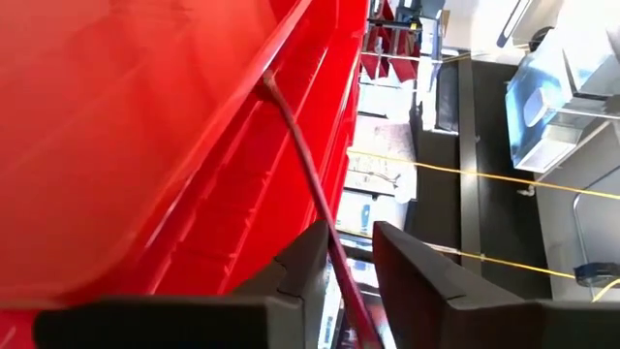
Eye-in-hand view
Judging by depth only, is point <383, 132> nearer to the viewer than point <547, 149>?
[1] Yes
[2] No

[2]

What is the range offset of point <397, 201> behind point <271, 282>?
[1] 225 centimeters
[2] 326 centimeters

[2]

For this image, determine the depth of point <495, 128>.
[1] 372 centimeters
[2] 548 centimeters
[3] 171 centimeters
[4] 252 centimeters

[1]

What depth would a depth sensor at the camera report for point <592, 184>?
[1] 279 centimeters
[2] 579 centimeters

[1]

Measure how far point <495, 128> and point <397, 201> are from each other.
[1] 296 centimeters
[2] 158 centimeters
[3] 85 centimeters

[2]

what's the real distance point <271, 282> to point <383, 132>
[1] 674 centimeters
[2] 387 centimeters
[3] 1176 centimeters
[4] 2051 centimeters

[2]

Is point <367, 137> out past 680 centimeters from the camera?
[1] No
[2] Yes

[1]

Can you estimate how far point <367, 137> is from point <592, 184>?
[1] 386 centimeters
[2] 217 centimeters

[2]

